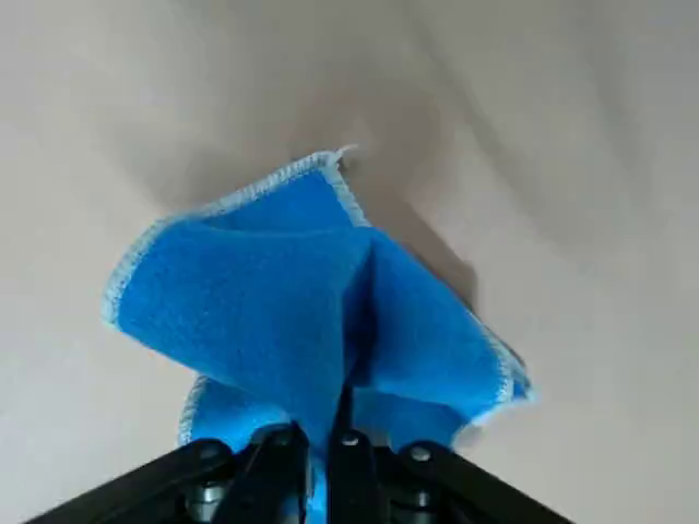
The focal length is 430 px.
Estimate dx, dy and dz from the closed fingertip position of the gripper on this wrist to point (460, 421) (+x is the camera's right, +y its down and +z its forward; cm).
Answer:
(5.0, 0.9, 0.6)

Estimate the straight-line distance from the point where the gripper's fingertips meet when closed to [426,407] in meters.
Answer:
0.036

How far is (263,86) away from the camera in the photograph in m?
0.151

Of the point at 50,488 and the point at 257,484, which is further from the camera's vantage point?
the point at 50,488

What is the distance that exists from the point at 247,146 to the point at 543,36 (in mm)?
110

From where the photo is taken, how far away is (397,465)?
4.03 inches

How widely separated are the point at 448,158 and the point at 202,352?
0.360 feet

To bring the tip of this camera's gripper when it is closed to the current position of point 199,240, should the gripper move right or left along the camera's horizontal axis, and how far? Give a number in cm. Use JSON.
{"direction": "left", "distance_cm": 3.8}

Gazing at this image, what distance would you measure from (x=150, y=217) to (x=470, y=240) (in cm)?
13.1

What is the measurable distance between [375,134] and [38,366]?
195mm

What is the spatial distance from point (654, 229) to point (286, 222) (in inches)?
5.80

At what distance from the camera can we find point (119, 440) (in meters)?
0.225

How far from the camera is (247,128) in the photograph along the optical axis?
0.515ft

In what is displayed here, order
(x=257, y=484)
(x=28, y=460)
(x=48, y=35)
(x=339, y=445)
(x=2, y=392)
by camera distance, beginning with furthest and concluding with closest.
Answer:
(x=28, y=460)
(x=2, y=392)
(x=48, y=35)
(x=339, y=445)
(x=257, y=484)

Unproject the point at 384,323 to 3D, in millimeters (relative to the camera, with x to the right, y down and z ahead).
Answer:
(12, 19, 148)

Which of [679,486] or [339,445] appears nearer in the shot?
[339,445]

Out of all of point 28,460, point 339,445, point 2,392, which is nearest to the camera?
point 339,445

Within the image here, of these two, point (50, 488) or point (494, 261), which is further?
point (50, 488)

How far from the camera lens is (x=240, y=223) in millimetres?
156

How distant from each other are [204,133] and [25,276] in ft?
0.353

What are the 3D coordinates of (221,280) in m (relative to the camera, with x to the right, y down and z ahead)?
(-0.038, 0.003, 0.124)

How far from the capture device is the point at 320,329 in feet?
0.410

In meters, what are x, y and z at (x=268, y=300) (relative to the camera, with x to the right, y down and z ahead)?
(-0.024, 0.010, 0.124)

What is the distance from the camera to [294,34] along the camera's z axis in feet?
0.470

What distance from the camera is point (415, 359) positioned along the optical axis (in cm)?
14.8

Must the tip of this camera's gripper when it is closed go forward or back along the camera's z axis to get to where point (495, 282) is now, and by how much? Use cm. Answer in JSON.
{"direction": "forward", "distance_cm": 2.6}

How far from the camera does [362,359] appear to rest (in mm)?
149
